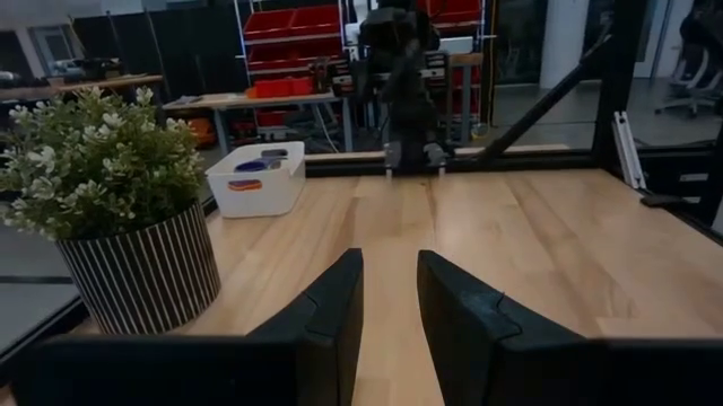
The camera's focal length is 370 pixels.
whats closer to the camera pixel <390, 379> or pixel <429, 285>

That would be pixel <429, 285>.

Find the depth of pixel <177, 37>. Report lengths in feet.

Close to 12.2 feet.

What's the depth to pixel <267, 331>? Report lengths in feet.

0.2 feet from the camera.

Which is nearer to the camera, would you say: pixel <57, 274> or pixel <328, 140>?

That would be pixel <57, 274>.

